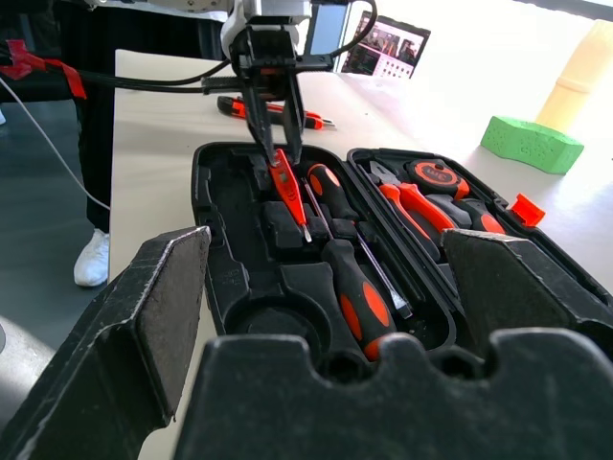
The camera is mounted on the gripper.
At what distance from the camera does point (x=600, y=241) appear? A rough figure will do.
=> 0.46m.
How much distance separates the camera from the utility knife @ (x=313, y=121)? A rough figure will do.
=> 0.56m.
Point (x=143, y=357) — depth? A rough figure will do.
=> 0.06m.
distance camera point (x=283, y=175)
A rough figure will do.
=> 0.32m.
So how much further back is point (x=513, y=49) than point (x=371, y=337), then? A rough figure will do.
=> 0.65m.
Between the utility knife @ (x=313, y=121) and point (x=230, y=236), what's the distance? A rough figure will do.
=> 0.33m.
does point (x=334, y=176) sit closer to the lens than point (x=230, y=236) does
=> No.
